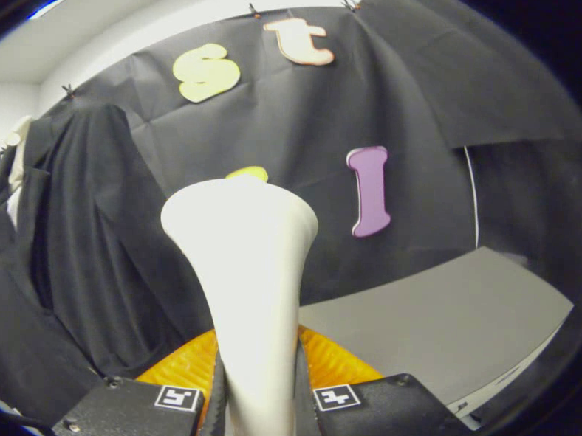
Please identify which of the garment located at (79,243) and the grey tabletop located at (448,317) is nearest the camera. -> garment
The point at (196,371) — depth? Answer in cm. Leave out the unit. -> 7.6
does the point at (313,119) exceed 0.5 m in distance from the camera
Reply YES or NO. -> YES
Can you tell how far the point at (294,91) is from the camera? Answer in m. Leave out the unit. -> 0.606
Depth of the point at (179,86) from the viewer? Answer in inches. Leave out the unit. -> 22.6
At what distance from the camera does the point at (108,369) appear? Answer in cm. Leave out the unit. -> 19.9
